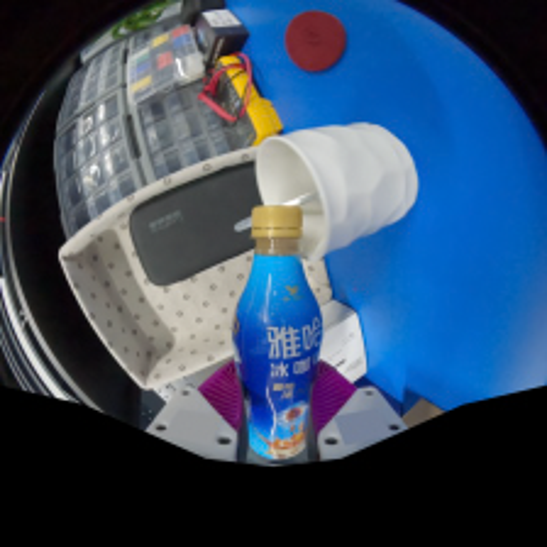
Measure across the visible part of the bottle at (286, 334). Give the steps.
True span ~ 4.5 cm
Edge pixels: (233, 334), (321, 334)
Span in the image = 321 - 233 = 88 px
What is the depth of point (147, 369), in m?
0.280
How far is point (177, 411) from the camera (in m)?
0.072
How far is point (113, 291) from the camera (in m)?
0.272
